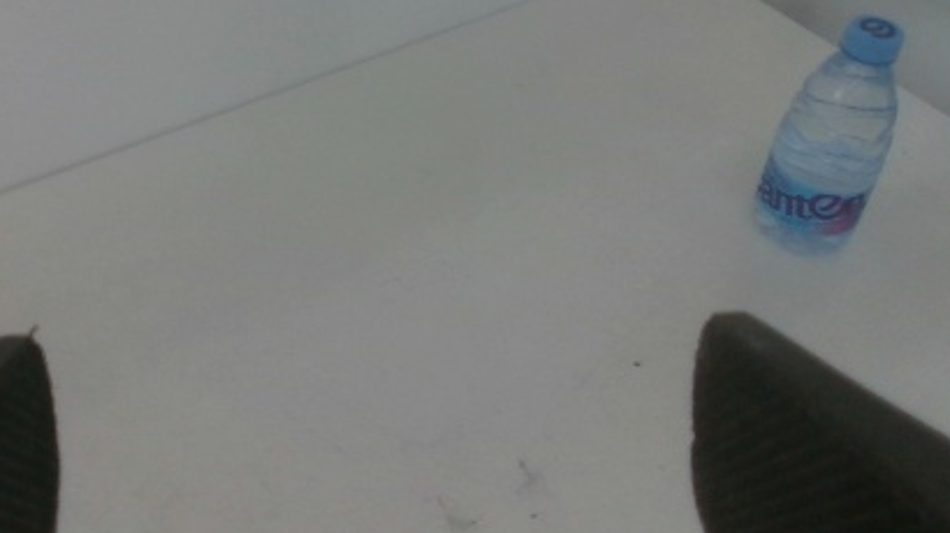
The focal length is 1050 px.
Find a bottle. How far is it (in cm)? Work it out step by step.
Location: (830, 149)
Opposite edges: (790, 246), (881, 18)
Span in pixels = √((881 - 790)² + (246 - 18)²) = 245 px
True span ≈ 15.5 cm
Depth = focal length × true span / span in pixels = 1050 × 15.5 / 245 = 66.4 cm
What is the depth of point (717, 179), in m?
0.74
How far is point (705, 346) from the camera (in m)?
0.12
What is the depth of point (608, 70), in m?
0.83
